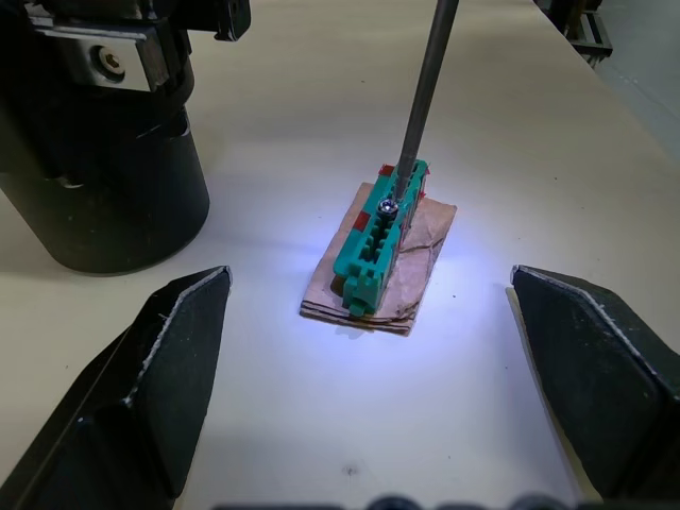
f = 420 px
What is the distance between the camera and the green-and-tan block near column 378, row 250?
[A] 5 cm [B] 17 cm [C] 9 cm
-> C
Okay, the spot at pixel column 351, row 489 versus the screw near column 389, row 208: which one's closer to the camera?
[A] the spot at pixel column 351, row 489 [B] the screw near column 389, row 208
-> A
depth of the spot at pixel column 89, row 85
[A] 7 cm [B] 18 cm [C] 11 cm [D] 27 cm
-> A
